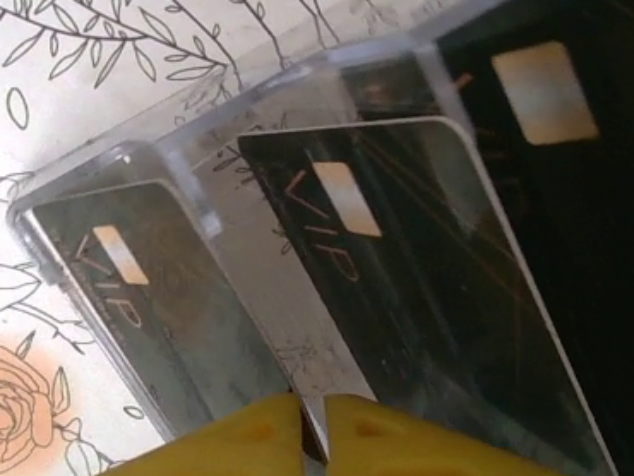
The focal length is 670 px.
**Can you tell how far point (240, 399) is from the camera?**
Roughly 0.132 m from the viewpoint.

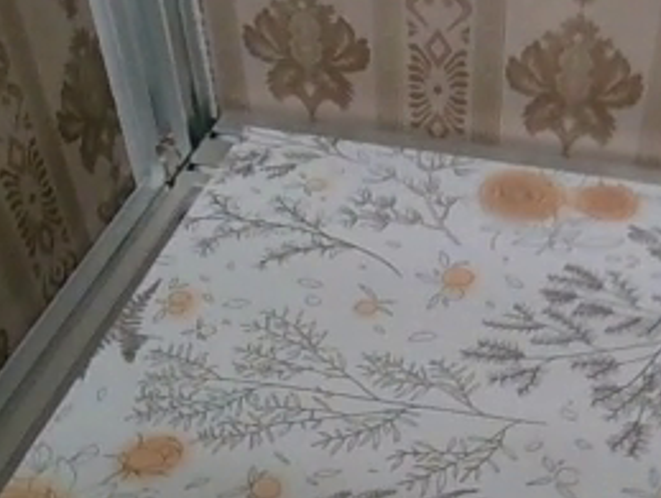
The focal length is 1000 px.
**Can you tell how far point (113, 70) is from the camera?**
Roughly 0.529 m from the viewpoint.

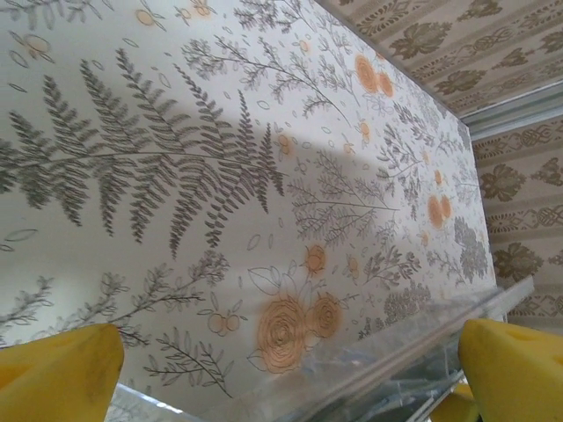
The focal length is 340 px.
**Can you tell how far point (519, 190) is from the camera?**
Roughly 0.585 m from the viewpoint.

